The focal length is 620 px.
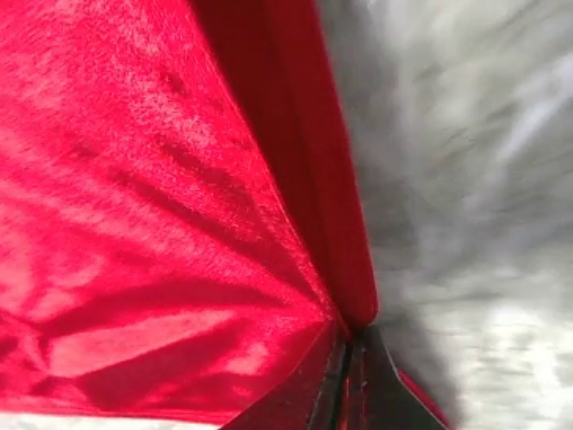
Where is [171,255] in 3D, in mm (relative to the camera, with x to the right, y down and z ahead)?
(-29, 11, 165)

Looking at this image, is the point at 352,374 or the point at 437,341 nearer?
the point at 352,374

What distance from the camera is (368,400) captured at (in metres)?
0.092

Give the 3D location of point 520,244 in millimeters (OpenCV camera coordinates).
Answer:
(52, 6, 131)

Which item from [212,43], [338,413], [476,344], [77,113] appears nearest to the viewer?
[338,413]

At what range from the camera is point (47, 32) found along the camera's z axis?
123 millimetres

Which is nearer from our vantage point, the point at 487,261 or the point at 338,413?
the point at 338,413

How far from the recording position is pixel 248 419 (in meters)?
0.088

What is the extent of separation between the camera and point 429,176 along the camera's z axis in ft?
0.411

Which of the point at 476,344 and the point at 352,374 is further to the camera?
the point at 476,344

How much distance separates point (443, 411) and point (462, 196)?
10.2cm

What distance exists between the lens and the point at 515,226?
128mm

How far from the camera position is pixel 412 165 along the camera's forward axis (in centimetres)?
12.5

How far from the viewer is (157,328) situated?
19.7 cm

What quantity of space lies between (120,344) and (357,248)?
4.13 inches

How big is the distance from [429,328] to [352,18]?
92mm

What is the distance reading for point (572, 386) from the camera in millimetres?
166

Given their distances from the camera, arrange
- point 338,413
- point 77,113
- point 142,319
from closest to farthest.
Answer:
point 338,413 < point 77,113 < point 142,319

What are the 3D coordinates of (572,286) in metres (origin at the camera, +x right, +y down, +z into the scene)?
(0.066, 0.016, 0.136)

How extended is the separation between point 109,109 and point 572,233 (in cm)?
9.9

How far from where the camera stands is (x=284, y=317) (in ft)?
0.558

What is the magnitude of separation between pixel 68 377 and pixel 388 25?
0.649ft

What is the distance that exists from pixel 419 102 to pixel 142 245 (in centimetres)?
8.6
